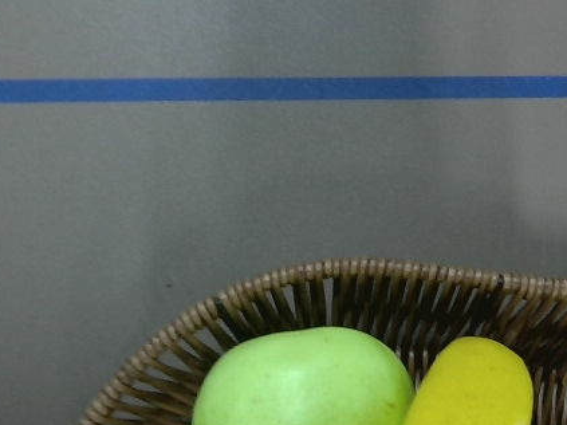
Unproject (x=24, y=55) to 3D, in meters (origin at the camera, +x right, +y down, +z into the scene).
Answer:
(-0.110, -0.067, 0.270)

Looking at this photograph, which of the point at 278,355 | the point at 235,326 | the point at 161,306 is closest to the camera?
the point at 278,355

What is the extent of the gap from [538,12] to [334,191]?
0.407ft

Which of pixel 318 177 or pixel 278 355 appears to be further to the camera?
pixel 318 177

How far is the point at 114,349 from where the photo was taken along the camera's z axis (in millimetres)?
259

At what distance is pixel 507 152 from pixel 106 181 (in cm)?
17.5

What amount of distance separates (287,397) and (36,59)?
18.1 cm

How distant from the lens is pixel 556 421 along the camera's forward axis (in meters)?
0.25

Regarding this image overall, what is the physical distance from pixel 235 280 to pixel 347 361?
3.20 inches

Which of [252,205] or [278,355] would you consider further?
[252,205]

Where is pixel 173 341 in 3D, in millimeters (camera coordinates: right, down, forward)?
(-39, 46, 221)

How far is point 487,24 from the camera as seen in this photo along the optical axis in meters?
0.28

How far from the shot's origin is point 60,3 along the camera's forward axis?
0.27m

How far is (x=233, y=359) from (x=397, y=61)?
15.1cm

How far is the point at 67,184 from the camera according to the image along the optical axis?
26.6 centimetres

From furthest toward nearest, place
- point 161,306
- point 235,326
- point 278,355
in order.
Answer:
point 161,306, point 235,326, point 278,355

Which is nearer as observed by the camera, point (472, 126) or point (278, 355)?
point (278, 355)

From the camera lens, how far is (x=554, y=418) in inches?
9.91

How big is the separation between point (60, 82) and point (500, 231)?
0.657ft

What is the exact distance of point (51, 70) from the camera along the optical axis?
270 millimetres

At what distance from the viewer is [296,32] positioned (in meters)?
0.27

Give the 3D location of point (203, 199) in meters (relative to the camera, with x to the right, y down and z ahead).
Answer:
(-0.034, -0.006, 0.266)

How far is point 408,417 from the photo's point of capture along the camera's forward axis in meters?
0.18
